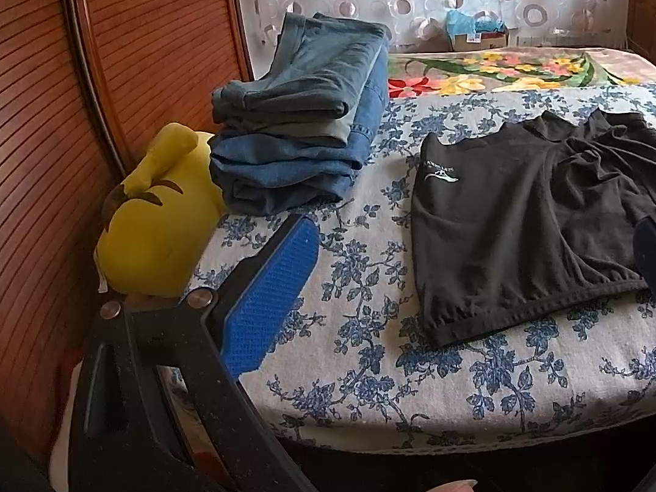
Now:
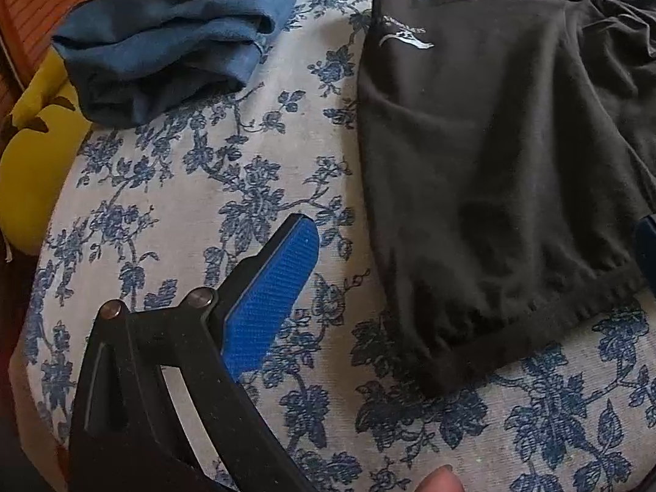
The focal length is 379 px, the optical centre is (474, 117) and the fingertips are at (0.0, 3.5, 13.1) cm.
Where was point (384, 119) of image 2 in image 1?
[426, 222]
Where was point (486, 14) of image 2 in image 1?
[494, 155]
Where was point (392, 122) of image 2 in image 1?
[430, 224]
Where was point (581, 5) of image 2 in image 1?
[559, 145]
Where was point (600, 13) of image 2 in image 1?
[572, 150]
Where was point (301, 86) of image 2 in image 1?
[377, 202]
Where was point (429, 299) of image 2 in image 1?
[438, 302]
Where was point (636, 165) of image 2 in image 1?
[564, 248]
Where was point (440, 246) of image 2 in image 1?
[447, 282]
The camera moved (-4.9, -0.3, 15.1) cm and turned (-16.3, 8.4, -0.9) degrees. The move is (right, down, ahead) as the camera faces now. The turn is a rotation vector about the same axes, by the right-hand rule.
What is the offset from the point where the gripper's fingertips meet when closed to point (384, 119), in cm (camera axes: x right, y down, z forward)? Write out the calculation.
Same point in image 1: (426, 222)
Lens distortion: too large to triangulate
Estimated depth ≈ 18.4 cm
Right of the camera = (x − centre x) × depth ÷ focal length = (384 − 474) × 18.4 ÷ 379 = -4.4 cm
Down from the camera = (y − centre y) × depth ÷ focal length = (119 − 117) × 18.4 ÷ 379 = 0.1 cm
From the fingertips = (right, down, depth) − fingertips = (-4.4, 0.1, 18.4) − (0.0, 3.5, 13.1) = (-4.4, -3.4, 5.3) cm
Between the fingers? no
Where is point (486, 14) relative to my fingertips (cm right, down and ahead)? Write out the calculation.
Same point in image 1: (494, 155)
Lens distortion: small
With the camera's turn undone = (494, 155) rotated by (16.3, -8.4, 0.9) degrees = (438, 46)
Parallax in x = 438 − 486 = -48 px
Pixels from centre = 438 − 474 = -36 px
Depth = (focal length × move right − pixels from centre × move ahead) ÷ parallax = (379 × (-4.9) − (-36) × 15.1) ÷ (-48) = (-1857.1 − (-543.6)) ÷ (-48) = -1313.5 ÷ (-48) = 27.4 cm
Right of the camera ≈ 0.9 cm
Down from the camera ≈ -7.7 cm
From the fingertips = (right, down, depth) − fingertips = (0.9, -7.7, 27.4) − (0.0, 3.5, 13.1) = (0.9, -11.2, 14.3) cm
Between the fingers? no
